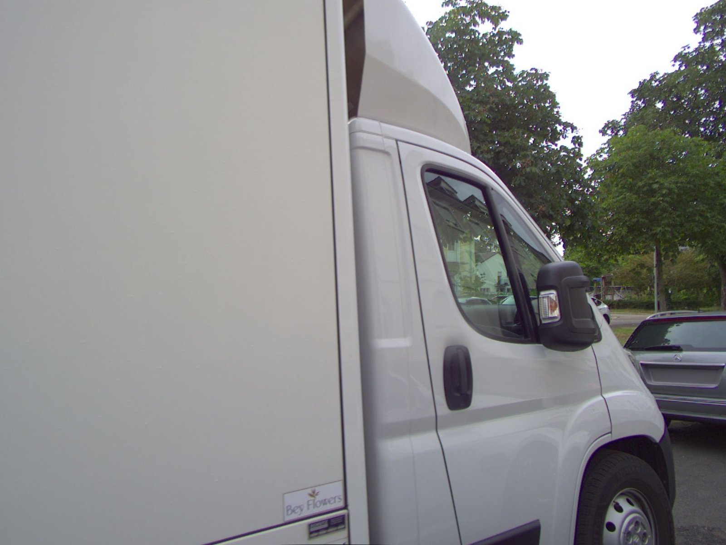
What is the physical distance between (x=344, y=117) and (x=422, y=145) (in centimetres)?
34

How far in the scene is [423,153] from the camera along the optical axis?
5.83 ft

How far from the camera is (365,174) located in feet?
4.64

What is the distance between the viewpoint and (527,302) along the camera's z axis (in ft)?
6.01

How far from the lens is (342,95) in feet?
5.04

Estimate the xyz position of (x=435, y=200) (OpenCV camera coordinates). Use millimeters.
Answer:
(282, -273, 1771)

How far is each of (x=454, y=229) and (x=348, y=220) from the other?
0.40 metres

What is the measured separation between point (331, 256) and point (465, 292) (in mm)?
619

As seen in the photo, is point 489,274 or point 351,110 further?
point 489,274

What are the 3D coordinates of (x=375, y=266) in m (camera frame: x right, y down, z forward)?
(0.04, -0.02, 1.58)

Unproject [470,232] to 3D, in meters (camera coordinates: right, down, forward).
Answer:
(0.40, -0.15, 1.71)

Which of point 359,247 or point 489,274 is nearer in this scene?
point 359,247

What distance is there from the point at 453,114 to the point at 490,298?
0.83 metres

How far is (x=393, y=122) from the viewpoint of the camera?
68.8 inches

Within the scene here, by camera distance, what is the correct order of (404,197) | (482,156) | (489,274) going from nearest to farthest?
(404,197), (489,274), (482,156)

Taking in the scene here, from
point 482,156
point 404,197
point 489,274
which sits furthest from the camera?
point 482,156

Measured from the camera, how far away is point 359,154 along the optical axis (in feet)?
4.61

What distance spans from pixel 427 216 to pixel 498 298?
518mm

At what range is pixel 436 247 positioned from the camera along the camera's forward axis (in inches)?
67.4

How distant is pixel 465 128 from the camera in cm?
201

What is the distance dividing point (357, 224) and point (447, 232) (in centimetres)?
38

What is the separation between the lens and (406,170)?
1.58m

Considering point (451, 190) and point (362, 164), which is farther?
point (451, 190)
